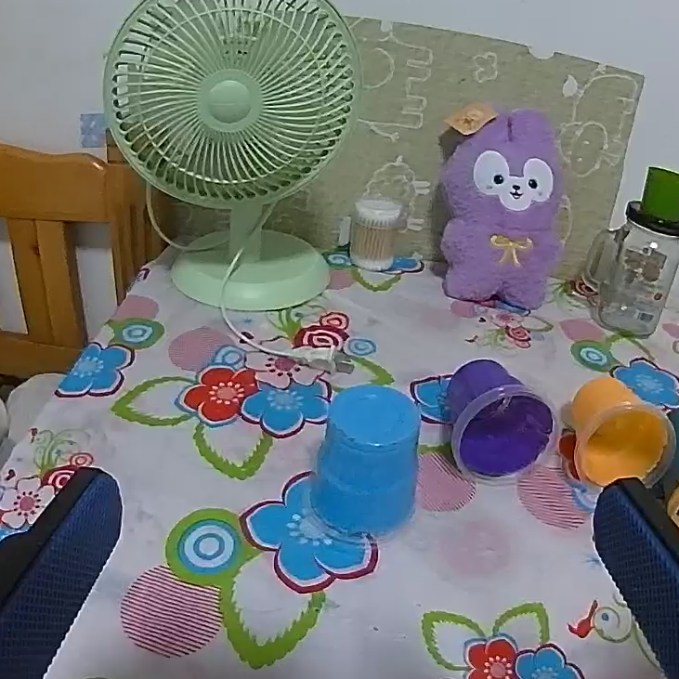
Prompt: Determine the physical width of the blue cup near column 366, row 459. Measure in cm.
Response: 5.7 cm

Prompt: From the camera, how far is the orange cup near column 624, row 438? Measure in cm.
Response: 40.9 cm

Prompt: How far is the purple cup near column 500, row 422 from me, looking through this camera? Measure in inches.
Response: 15.9 in

